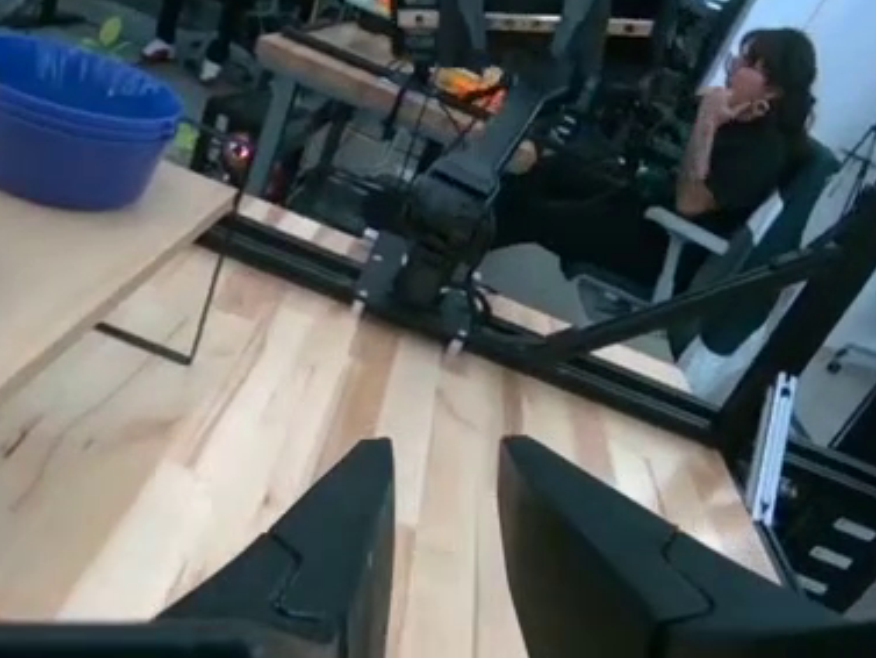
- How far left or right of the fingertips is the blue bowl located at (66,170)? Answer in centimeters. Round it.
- Roughly 18 cm to the left.
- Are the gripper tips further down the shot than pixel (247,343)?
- Yes.
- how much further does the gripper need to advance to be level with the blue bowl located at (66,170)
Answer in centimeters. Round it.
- Still 30 cm.
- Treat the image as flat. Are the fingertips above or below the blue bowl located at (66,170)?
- In the image, the fingertips are below the blue bowl located at (66,170).
